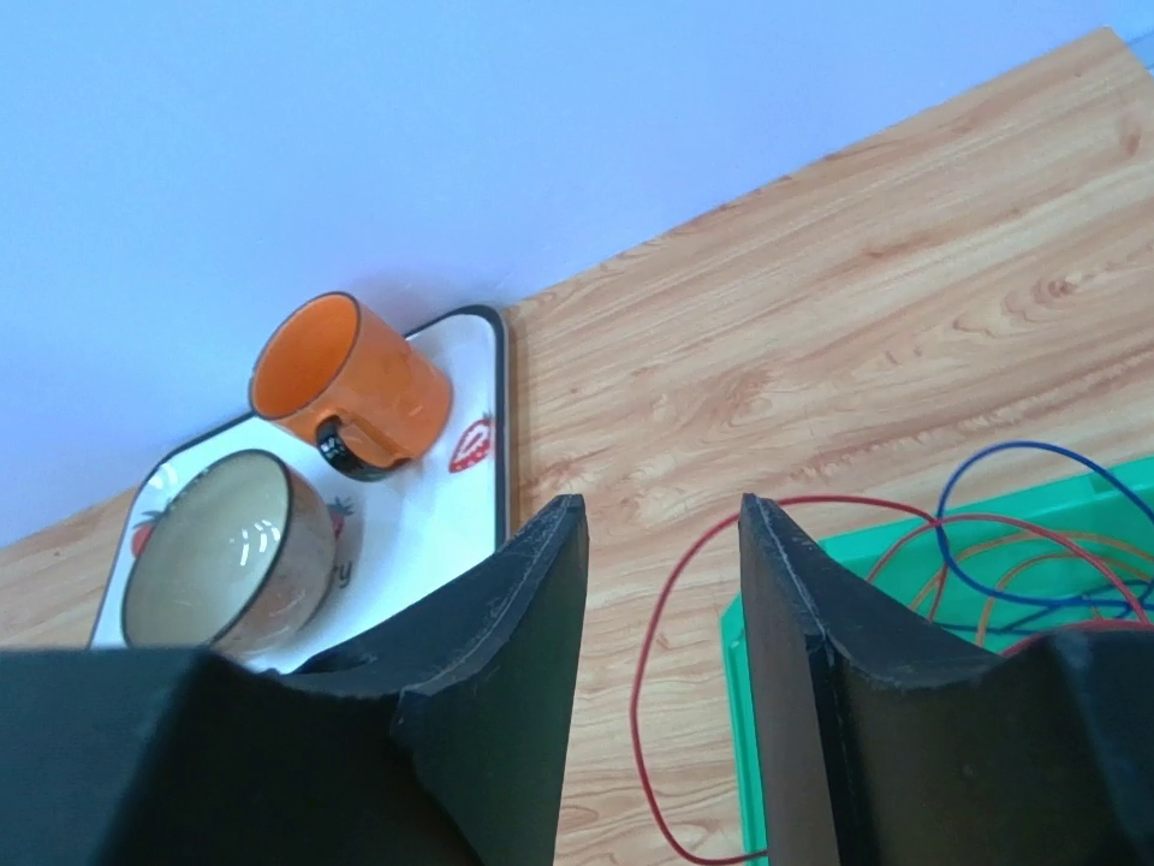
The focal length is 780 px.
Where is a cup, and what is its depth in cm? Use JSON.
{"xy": [349, 389], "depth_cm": 42.9}
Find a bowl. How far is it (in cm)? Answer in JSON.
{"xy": [236, 561], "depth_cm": 47.9}
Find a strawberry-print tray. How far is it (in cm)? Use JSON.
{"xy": [423, 521], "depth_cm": 46.2}
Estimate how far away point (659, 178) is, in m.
0.460
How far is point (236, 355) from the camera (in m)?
0.543
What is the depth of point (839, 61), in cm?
41.1
